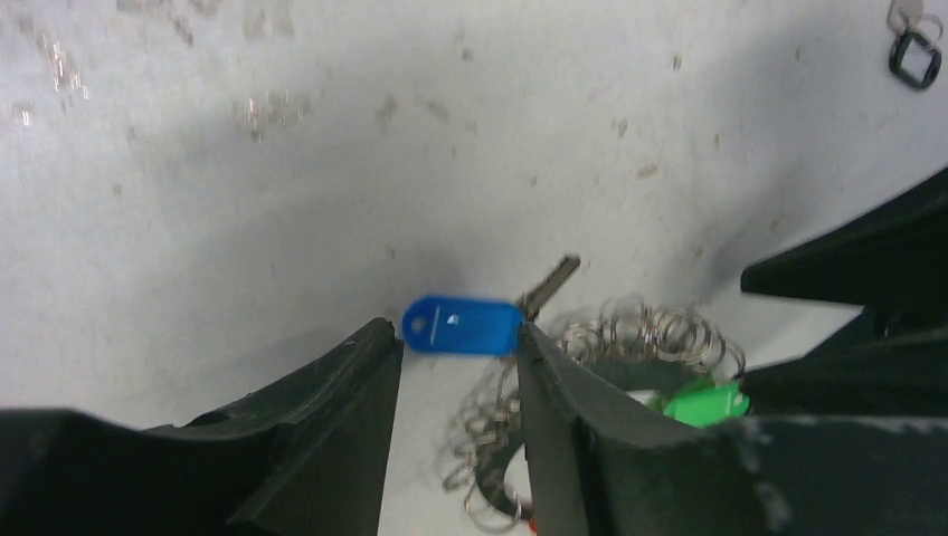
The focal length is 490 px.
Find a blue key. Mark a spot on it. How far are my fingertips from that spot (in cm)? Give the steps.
Where the fingertips would meet: at (454, 329), depth: about 14.9 cm
Blue key: at (465, 326), depth: about 17.8 cm
Ahead = object depth - fingertip depth = 17.8 - 14.9 = 2.9 cm
Right of the fingertips: about 0.3 cm
Down from the fingertips: about 0.2 cm
Total distance = sqrt(ahead^2 + right^2 + down^2) = sqrt(2.9^2 + 0.3^2 + 0.2^2) = 2.9 cm
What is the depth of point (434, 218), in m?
0.169
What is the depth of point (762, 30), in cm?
21.2
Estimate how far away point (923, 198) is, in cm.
16.7
